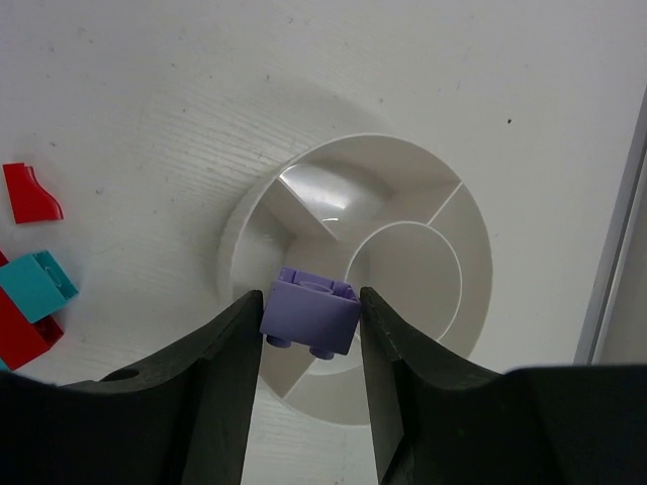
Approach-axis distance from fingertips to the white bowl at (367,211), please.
12.1 cm forward.

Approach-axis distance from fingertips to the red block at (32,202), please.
7.3 cm forward.

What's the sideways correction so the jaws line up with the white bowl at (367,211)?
Estimate: 3.6 cm right.

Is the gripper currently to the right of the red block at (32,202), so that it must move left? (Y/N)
Y.

